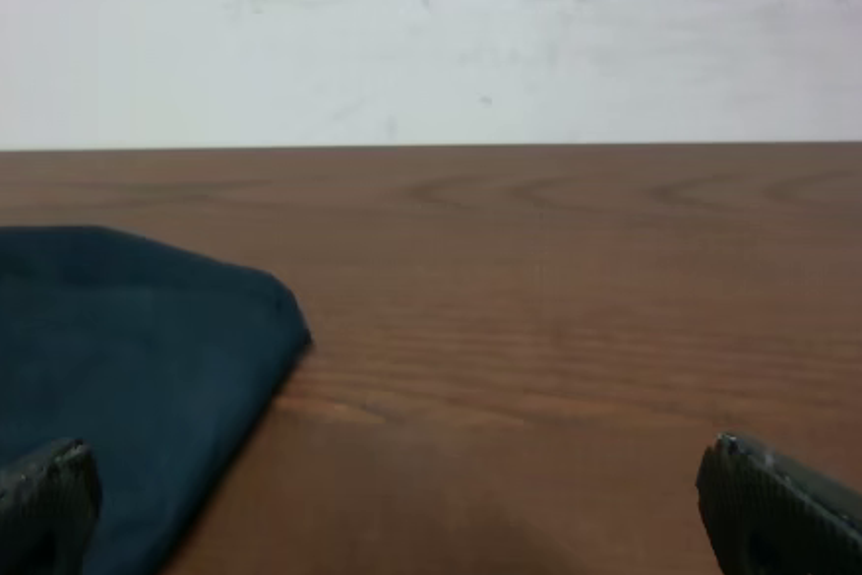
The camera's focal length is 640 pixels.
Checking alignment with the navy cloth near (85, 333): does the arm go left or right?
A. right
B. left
B
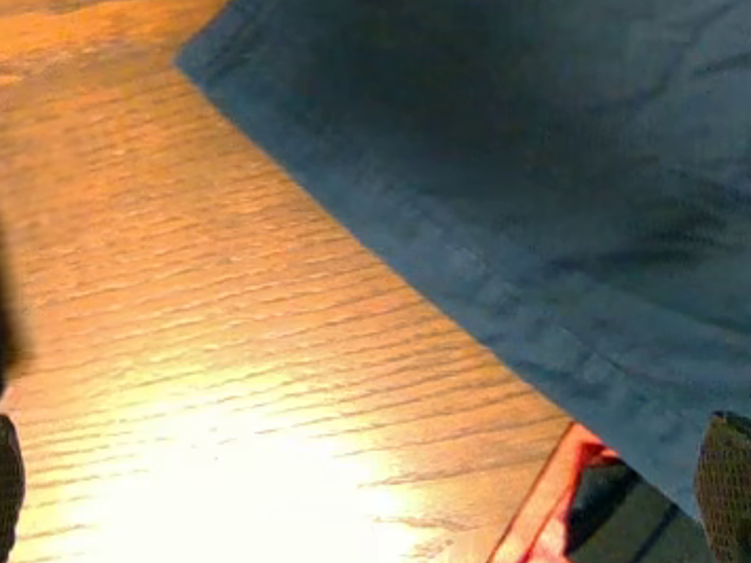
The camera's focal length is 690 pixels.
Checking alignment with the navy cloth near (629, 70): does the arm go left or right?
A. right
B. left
A
